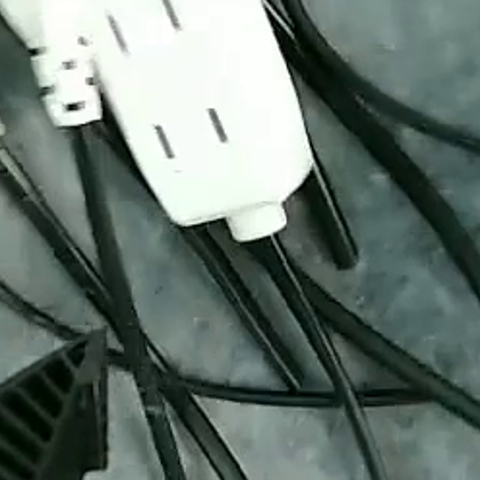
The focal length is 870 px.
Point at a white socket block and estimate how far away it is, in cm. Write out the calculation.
Pixel: (196, 86)
Edge pixels: (123, 128), (286, 66)
Apparent span = √((286 - 123)² + (128 - 66)²) = 174 px
True span ≈ 3.5 cm
Depth = focal length × true span / apparent span = 870 × 3.5 / 174 = 17.5 cm
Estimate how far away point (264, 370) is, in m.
0.20
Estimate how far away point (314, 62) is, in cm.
18.2
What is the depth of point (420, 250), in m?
0.19
